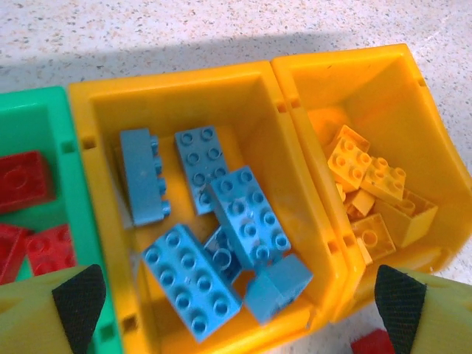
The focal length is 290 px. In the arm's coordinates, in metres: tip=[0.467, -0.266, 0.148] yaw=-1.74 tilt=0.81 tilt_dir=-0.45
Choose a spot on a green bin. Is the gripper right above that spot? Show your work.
Green bin: pixel (44, 103)
Going straight down, the gripper lands at: (201, 273)
Gap right in the image ≈ -0.088 m
Gap up in the image ≈ 0.081 m
Image right, in the arm's axes = (cos(yaw), sin(yaw)) = (cos(-1.74), sin(-1.74)) = (-0.168, -0.986)
Image up, in the arm's axes = (-sin(yaw), cos(yaw)) = (0.986, -0.168)
Move = gap right × image right + gap up × image up = -0.088 × (-0.168, -0.986) + 0.081 × (0.986, -0.168) = (0.095, 0.073) m
Goal = tip + move = (0.467, -0.266) + (0.095, 0.073) = (0.562, -0.193) m
Length of the move = √(0.095² + 0.073²) = 0.120 m
Lined up (within 0.02 m)? 0.120 ≥ 0.02, so no
